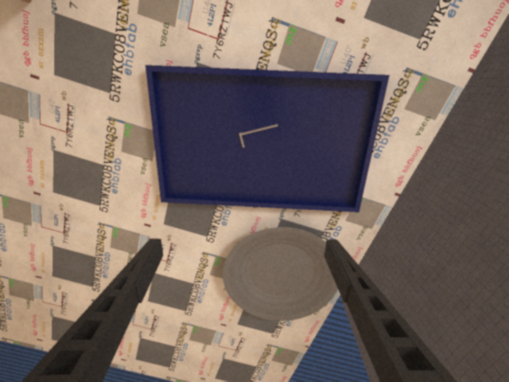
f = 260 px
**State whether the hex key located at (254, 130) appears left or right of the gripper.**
Right.

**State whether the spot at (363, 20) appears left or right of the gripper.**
Right.

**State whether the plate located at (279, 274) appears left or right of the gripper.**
Right.

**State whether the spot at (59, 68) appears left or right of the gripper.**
Left.

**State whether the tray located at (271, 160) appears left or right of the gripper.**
Right.

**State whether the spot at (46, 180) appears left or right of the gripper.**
Left.

